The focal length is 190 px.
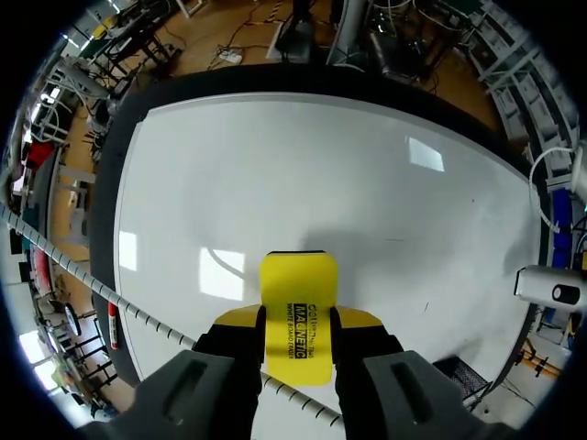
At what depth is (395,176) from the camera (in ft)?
0.62

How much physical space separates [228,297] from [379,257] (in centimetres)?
16.7

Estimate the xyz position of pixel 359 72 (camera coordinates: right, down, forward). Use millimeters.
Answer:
(86, -211, 197)

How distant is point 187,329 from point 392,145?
0.34 meters

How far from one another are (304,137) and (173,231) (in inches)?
7.28

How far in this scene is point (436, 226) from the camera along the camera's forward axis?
0.611 ft

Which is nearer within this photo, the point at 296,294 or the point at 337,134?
the point at 296,294

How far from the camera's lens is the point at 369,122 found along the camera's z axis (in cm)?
19.3

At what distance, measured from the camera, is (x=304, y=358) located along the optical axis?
99 millimetres

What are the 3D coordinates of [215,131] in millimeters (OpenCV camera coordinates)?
(-101, -112, 199)

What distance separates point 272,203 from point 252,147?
0.07 m

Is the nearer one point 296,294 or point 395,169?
point 296,294

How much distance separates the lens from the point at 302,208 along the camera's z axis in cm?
19.2

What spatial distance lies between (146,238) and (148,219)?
1.01 inches

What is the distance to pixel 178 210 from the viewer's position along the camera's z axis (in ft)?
0.65

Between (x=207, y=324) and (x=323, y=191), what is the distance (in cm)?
20.4

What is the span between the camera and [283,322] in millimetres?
106

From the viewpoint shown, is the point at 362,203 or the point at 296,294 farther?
the point at 362,203

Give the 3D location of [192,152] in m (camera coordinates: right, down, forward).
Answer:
(-0.129, -0.088, 0.199)

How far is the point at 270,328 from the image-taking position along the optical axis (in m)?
0.10

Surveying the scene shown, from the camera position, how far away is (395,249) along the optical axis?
18.7 centimetres
